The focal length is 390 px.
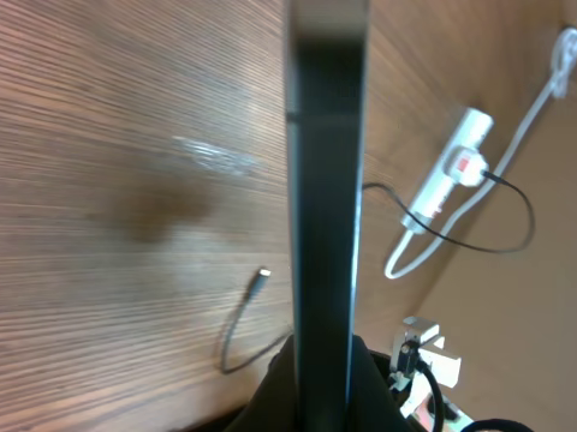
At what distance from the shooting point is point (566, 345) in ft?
2.55

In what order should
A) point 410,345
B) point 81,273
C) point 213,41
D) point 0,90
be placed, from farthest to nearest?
point 410,345 → point 81,273 → point 213,41 → point 0,90

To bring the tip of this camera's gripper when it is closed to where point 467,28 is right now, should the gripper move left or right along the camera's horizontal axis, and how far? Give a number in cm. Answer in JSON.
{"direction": "right", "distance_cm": 19.7}

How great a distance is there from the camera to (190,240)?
32.4 centimetres

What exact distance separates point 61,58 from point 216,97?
9.2cm

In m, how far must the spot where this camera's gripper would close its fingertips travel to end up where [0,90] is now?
0.20

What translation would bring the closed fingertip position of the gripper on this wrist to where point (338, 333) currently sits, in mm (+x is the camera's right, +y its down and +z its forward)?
(-1, -16, -36)

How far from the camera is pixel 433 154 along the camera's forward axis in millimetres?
545

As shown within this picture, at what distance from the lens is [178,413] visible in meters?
0.46

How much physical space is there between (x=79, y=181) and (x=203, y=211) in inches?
3.76

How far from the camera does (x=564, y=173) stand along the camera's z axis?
0.81 metres

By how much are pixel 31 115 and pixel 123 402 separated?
28.5cm

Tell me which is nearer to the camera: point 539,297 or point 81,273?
point 81,273

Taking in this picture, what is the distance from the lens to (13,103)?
19.9cm

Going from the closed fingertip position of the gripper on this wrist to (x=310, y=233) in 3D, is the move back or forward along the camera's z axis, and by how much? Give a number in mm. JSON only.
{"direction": "back", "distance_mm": 44}

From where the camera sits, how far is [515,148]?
0.81 m

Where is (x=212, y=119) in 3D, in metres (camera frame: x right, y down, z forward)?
(-0.052, -0.067, 0.275)

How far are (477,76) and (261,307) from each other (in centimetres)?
42.2

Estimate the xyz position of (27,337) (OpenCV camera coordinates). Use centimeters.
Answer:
(-17.2, 8.1, 27.4)

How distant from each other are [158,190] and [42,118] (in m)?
0.08

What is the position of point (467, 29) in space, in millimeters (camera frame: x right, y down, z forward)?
(206, -216, 429)

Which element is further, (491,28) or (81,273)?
(491,28)

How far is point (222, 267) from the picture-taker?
0.37 meters

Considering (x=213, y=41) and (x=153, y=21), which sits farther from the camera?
(x=213, y=41)

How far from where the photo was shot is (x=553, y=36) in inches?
24.44

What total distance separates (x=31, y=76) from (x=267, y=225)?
22.1cm

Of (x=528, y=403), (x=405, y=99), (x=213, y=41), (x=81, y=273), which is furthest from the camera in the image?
(x=528, y=403)
